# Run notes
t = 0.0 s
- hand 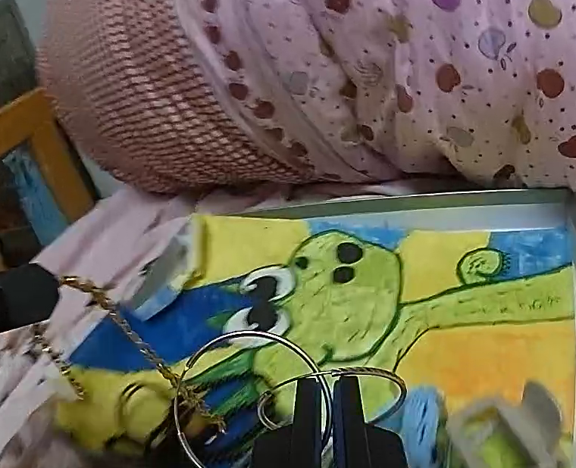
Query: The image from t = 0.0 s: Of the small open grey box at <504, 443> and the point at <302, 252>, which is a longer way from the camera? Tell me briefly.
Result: It would be the point at <302, 252>.
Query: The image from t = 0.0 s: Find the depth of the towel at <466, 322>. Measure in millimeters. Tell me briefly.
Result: Its depth is about 285 millimetres.
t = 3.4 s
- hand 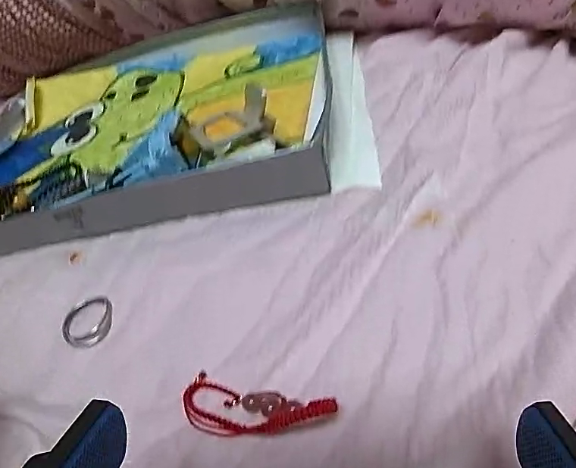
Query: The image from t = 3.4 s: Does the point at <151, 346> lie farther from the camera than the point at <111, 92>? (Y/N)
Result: N
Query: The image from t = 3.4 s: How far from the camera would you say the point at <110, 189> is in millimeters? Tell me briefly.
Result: The depth is 275 millimetres.
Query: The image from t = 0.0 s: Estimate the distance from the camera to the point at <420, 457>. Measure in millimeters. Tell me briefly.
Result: That's 183 millimetres.
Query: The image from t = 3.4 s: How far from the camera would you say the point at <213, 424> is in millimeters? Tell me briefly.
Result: 168 millimetres or so.
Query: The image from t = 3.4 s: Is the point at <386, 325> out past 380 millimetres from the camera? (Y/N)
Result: N
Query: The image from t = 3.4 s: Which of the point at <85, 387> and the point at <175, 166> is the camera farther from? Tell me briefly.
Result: The point at <175, 166>, I'd say.
